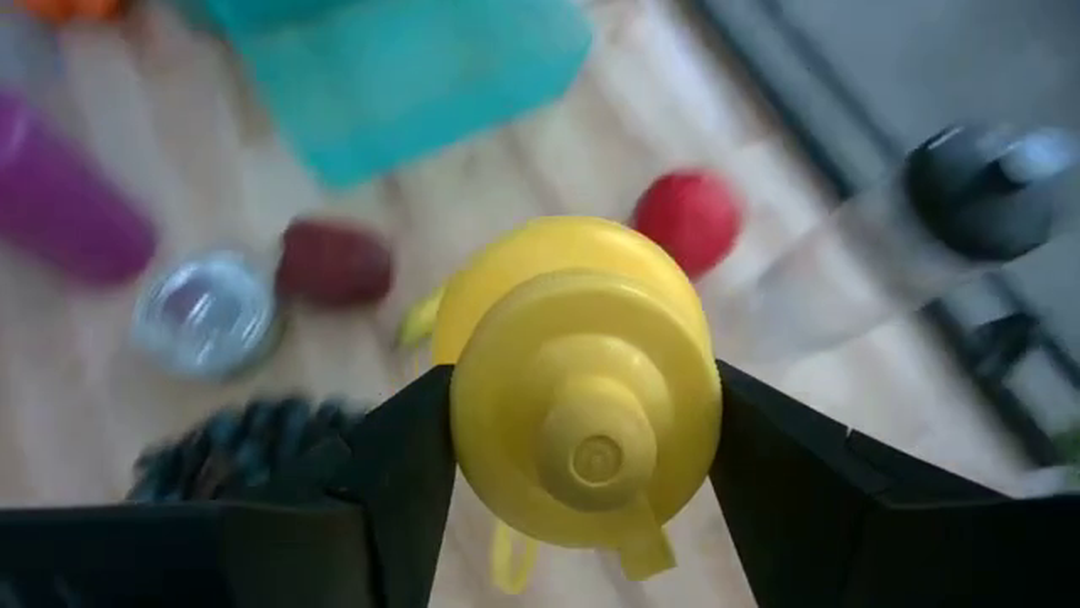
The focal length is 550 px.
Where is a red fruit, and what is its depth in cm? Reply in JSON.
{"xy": [687, 213], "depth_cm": 37.6}
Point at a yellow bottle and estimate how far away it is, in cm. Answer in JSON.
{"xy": [571, 336], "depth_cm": 9.0}
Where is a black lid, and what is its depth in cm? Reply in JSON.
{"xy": [976, 171], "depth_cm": 24.1}
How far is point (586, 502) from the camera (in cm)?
8.3
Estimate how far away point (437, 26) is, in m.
0.502
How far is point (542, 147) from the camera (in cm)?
47.0
